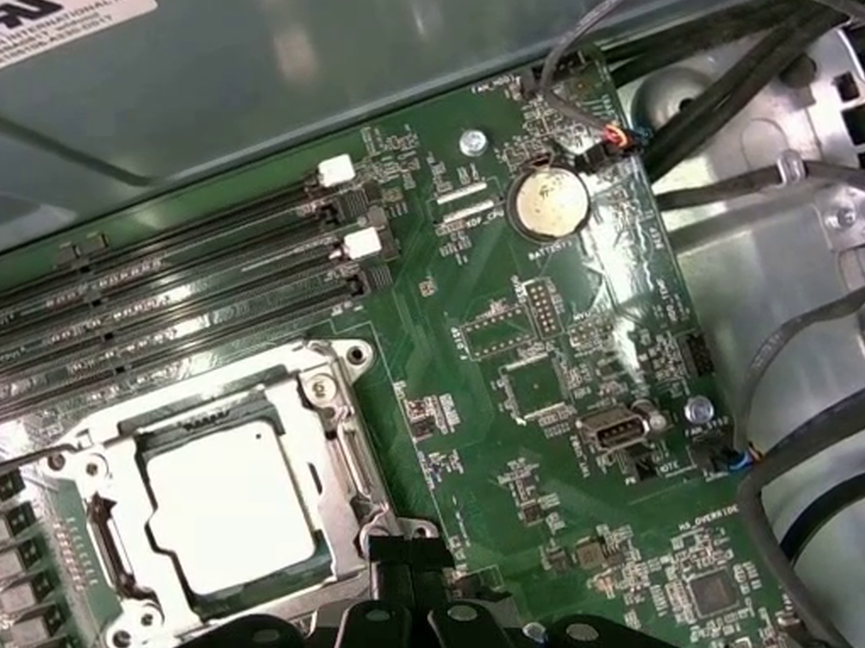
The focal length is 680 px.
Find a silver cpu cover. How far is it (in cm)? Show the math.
Position in the image: (234, 499)
Edge pixels: (96, 547), (371, 454)
Apparent size = √((371 - 96)² + (547 - 454)²) = 290 px
True size ≈ 8.3 cm
Depth = focal length × true size / apparent size = 680 × 8.3 / 290 = 19.5 cm
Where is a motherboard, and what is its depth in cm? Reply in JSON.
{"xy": [416, 323], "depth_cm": 19.5}
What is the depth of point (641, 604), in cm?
19.4
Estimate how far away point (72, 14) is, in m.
0.088
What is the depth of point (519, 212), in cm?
18.9
